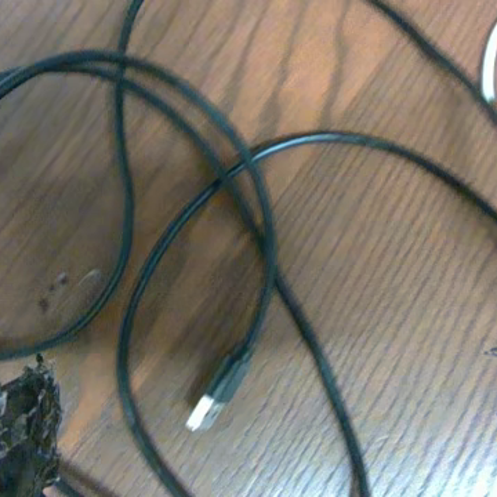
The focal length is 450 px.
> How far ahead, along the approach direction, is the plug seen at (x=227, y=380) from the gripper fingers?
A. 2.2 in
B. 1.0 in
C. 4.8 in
A
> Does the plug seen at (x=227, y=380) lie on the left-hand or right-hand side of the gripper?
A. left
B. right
A
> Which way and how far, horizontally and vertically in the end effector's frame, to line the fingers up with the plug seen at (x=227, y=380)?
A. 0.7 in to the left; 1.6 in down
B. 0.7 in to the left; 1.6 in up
A
